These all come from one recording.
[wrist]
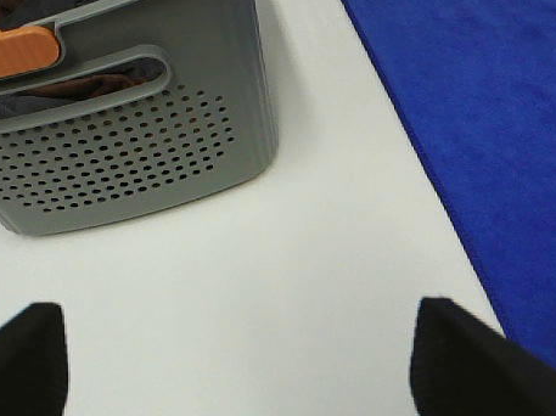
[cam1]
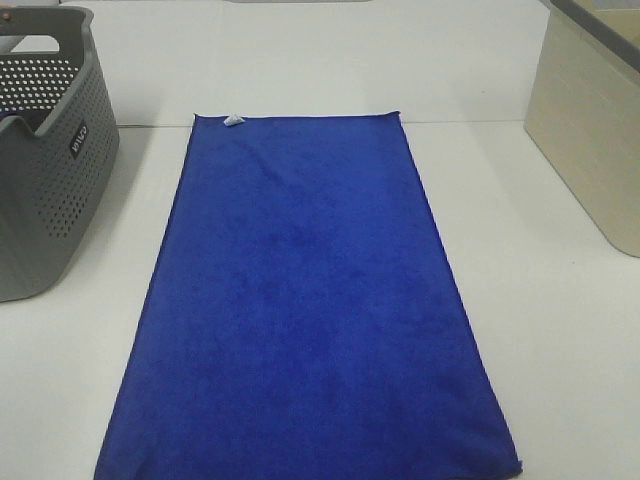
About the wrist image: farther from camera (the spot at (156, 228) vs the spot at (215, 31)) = The spot at (156, 228)
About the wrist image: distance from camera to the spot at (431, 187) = 44.1 centimeters
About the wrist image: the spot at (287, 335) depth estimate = 38.8 centimeters
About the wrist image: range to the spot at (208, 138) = 41.0 centimeters
